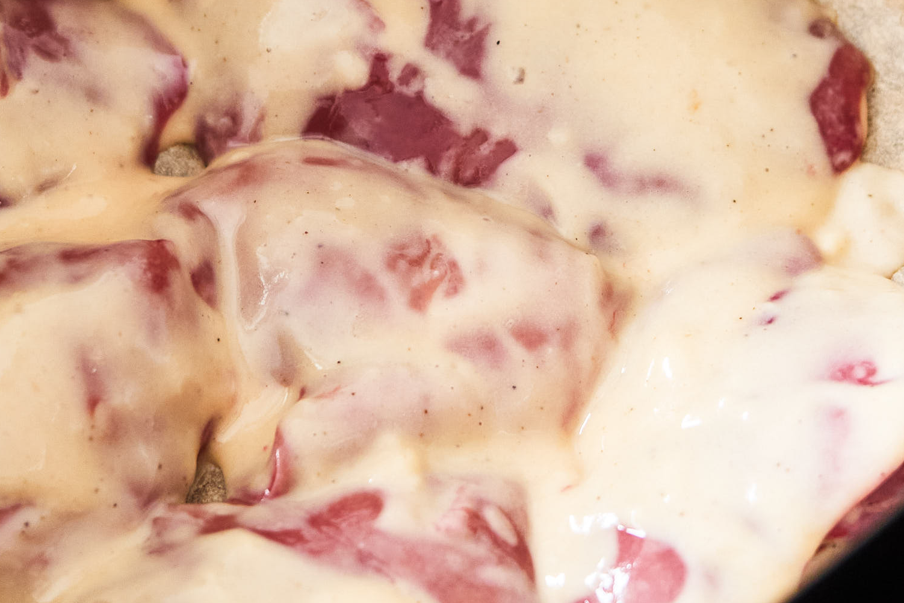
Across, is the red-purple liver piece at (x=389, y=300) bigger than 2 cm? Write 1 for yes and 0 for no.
1
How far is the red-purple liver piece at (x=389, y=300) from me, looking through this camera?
About 33.5 cm
